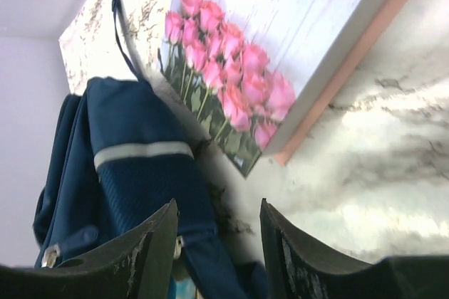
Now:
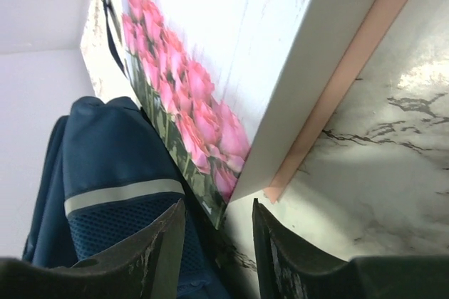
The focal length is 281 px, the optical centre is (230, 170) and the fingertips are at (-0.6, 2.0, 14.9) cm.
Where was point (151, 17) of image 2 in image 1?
[209, 13]
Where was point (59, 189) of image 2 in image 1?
[80, 148]
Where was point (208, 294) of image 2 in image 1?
[213, 246]
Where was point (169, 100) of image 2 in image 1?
[215, 76]
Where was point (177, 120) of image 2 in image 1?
[219, 92]
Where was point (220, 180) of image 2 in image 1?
[260, 133]
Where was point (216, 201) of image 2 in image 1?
[251, 151]
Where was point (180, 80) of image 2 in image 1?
[233, 59]
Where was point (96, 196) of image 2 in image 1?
[126, 150]
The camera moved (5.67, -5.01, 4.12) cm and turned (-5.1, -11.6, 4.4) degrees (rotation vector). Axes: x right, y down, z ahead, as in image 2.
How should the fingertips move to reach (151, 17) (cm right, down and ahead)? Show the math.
Same point in image 1: (209, 13)
Lens distortion: small
With the camera's turn undone = (209, 13) rotated by (5.1, 11.6, -4.4) degrees = (253, -22)
Parallax in x = 253 − 151 = 102 px
Pixels from centre = 253 − 230 = 23 px
Depth = (focal length × move right − pixels from centre × move ahead) ÷ parallax = (281 × 5.67 − 23 × 4.12) ÷ 102 = (1593.27 − 94.76) ÷ 102 = 1498.51 ÷ 102 = 14.7 cm
Right of the camera = (x − centre x) × depth ÷ focal length = (151 − 230) × 14.7 ÷ 281 = -4.1 cm
Down from the camera = (y − centre y) × depth ÷ focal length = (17 − 170) × 14.7 ÷ 281 = -8.0 cm
From the fingertips = (right, down, depth) − fingertips = (-4.1, -8.0, 14.7) − (-0.6, 2.0, 14.9) = (-3.5, -10.0, -0.2) cm
Would closing now pinch that exact spot? no
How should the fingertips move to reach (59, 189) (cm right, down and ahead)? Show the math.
Same point in image 1: (80, 148)
Lens distortion: small
With the camera's turn undone = (80, 148) rotated by (5.1, 11.6, -4.4) degrees = (144, 134)
Parallax in x = 144 − 59 = 85 px
Pixels from centre = 144 − 230 = -86 px
Depth = (focal length × move right − pixels from centre × move ahead) ÷ parallax = (281 × 5.67 − (-86) × 4.12) ÷ 85 = (1593.27 − (-354.32)) ÷ 85 = 1947.59 ÷ 85 = 22.9 cm
Right of the camera = (x − centre x) × depth ÷ focal length = (59 − 230) × 22.9 ÷ 281 = -13.9 cm
Down from the camera = (y − centre y) × depth ÷ focal length = (189 − 170) × 22.9 ÷ 281 = 1.5 cm
From the fingertips = (right, down, depth) − fingertips = (-13.9, 1.5, 22.9) − (-0.6, 2.0, 14.9) = (-13.3, -0.5, 8.0) cm
Would closing now pinch that exact spot? no
